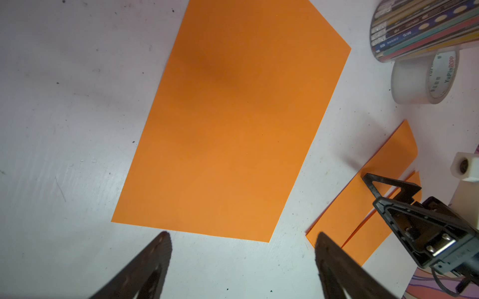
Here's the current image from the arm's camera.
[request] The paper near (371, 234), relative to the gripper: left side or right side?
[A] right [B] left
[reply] A
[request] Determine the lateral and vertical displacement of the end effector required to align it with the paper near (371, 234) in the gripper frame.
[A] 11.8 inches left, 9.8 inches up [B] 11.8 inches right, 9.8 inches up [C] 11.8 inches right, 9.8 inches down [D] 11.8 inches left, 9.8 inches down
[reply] C
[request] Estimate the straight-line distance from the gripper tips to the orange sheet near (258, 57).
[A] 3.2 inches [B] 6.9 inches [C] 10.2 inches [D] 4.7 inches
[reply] B
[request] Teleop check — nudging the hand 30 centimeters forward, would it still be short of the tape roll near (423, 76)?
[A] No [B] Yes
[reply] A
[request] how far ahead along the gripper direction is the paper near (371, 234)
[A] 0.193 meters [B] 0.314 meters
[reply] A
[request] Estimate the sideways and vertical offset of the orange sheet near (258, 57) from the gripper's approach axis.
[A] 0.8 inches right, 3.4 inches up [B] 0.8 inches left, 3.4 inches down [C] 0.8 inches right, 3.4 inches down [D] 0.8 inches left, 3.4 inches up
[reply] A
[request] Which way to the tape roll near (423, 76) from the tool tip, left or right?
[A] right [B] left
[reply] A
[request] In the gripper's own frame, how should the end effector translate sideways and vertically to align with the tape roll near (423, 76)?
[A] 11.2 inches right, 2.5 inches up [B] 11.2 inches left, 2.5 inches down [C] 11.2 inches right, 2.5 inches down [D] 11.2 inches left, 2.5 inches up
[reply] A
